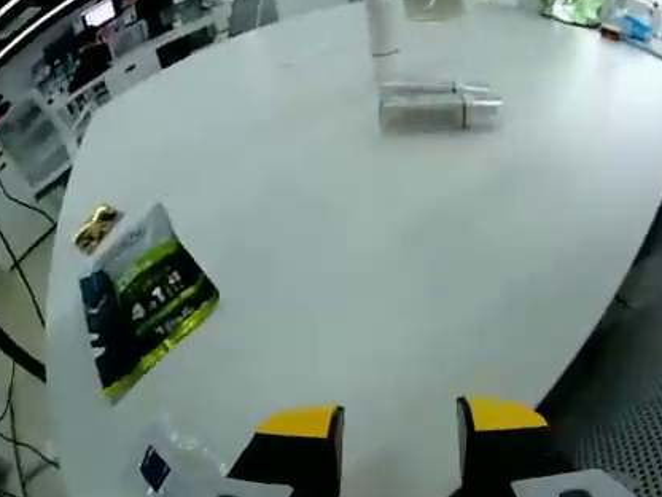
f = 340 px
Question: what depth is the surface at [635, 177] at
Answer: 0.212 metres

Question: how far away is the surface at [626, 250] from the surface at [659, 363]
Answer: 0.091 metres

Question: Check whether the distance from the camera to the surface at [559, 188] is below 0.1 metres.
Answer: No

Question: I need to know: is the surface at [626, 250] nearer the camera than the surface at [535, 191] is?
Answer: Yes

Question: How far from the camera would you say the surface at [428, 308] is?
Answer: 0.182 metres

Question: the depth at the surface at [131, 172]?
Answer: 0.387 metres

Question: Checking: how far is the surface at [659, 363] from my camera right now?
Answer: 0.113 metres

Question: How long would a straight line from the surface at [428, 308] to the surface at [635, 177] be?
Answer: 0.246 metres

